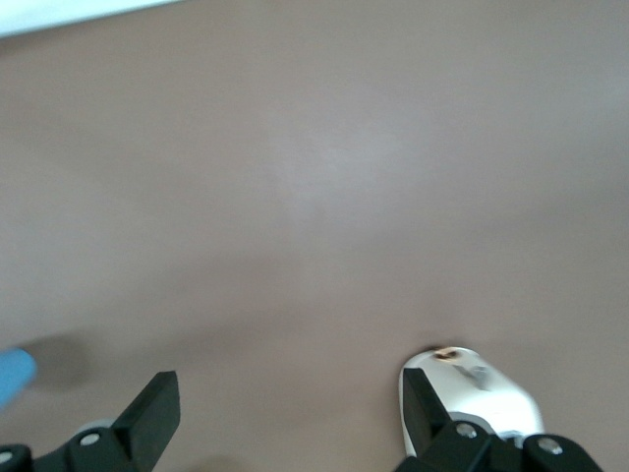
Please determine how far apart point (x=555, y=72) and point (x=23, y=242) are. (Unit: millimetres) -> 845 millimetres
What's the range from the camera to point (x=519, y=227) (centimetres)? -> 61.3 centimetres
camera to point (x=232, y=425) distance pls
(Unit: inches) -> 23.3 inches
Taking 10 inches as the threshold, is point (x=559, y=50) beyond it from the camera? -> Yes
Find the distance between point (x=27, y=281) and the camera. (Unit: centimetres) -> 54.2 centimetres
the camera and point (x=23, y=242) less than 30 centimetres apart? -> No
